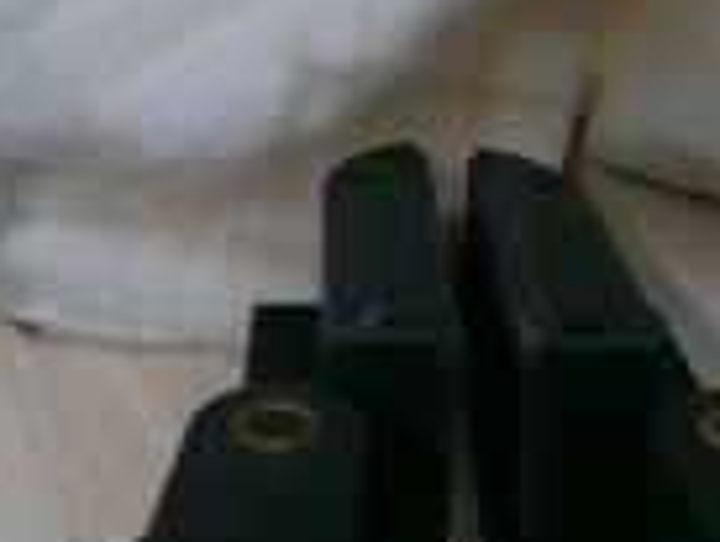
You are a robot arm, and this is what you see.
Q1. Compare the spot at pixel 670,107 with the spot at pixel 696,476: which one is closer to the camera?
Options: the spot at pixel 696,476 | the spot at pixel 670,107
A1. the spot at pixel 696,476

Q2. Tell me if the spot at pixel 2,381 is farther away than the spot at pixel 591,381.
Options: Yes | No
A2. Yes

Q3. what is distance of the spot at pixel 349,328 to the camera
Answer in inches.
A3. 3 inches.

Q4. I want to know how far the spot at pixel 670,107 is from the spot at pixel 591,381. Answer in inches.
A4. 2 inches.

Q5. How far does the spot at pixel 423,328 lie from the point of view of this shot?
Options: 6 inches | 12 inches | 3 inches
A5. 3 inches

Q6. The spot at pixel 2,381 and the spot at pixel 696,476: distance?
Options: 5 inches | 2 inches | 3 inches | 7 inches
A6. 3 inches

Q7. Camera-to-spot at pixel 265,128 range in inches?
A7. 4 inches.

